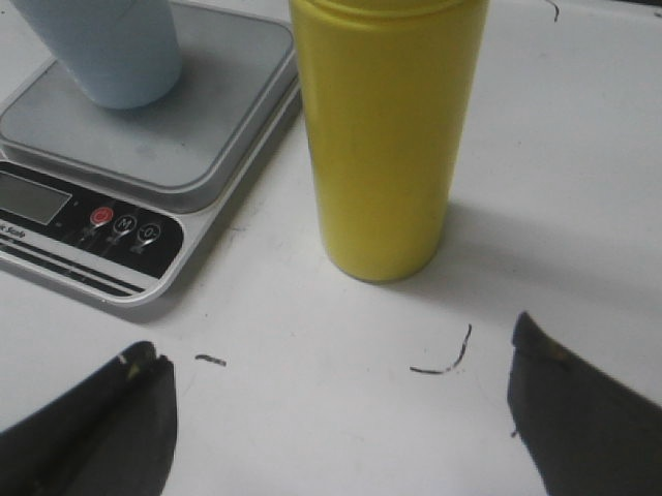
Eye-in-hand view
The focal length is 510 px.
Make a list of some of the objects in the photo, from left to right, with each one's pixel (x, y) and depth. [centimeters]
1. digital kitchen scale: [103, 205]; 27.5 cm
2. light blue cup: [121, 54]; 25.5 cm
3. yellow cylindrical container: [386, 84]; 15.7 cm

